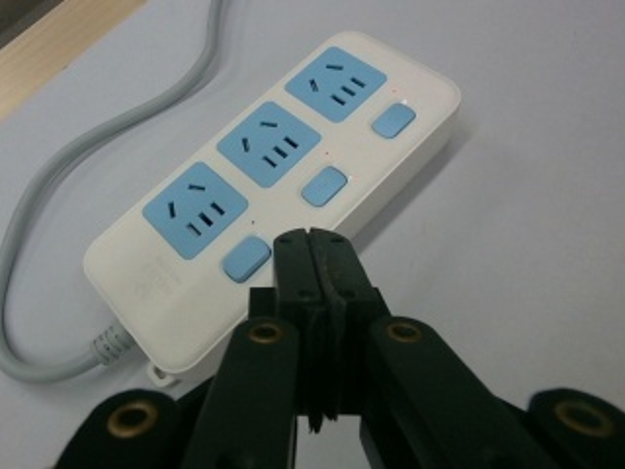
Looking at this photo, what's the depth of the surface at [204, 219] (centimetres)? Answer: 16.7 cm
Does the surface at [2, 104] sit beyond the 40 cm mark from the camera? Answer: no
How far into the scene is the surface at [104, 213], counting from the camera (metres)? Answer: 0.208 m
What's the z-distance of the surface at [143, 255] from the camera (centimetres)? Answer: 16.3 cm
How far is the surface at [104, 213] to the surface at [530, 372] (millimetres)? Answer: 201 mm
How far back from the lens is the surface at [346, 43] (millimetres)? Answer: 203 mm
